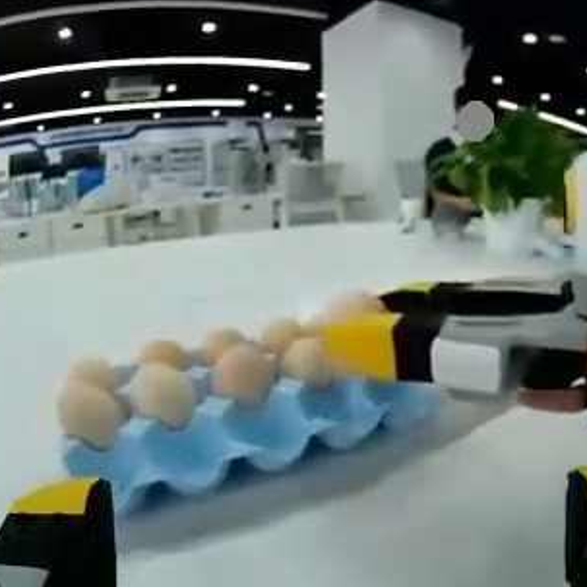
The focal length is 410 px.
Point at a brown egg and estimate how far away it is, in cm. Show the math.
Pixel: (245, 374)
Endpoints: (217, 362), (271, 384)
Size in pixels = √((271 − 217)² + (384 − 362)²) = 58 px
Real size ≈ 3.6 cm
Distance = focal length × real size / size in pixels = 410 × 3.6 / 58 = 25.4 cm
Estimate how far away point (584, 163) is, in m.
0.14
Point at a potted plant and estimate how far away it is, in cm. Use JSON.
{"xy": [512, 171], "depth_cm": 79.0}
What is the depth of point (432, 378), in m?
0.17
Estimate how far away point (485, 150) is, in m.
0.85
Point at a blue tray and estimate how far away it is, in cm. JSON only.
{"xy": [154, 458], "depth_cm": 19.2}
